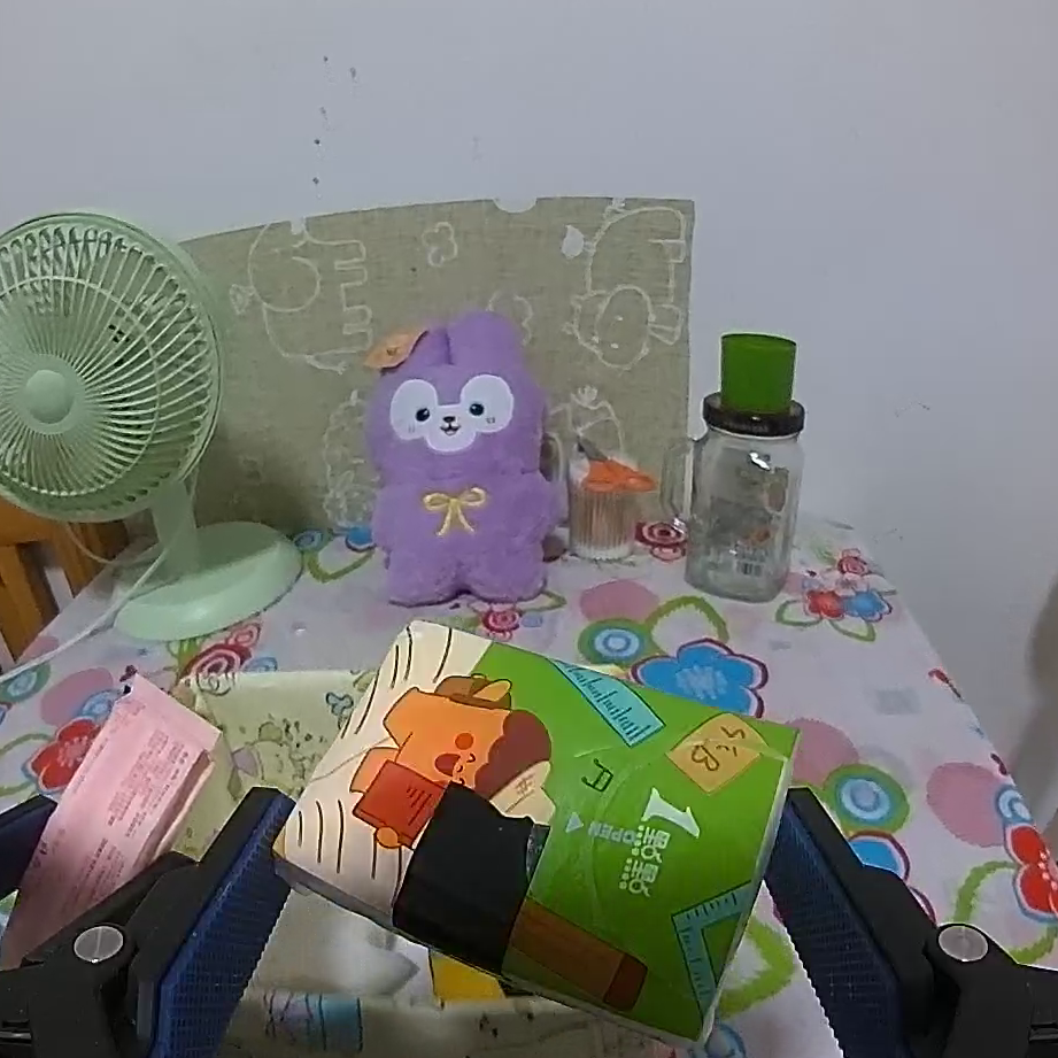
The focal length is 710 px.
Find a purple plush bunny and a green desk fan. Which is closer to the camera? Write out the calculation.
Purple plush bunny: at (468, 506), depth ≈ 49.0 cm
Green desk fan: at (78, 361), depth ≈ 34.2 cm
Depths: 34.2 < 49.0
Closer to the camera: green desk fan
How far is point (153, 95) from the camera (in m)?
0.426
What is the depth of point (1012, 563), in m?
0.625
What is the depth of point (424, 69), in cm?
43.0
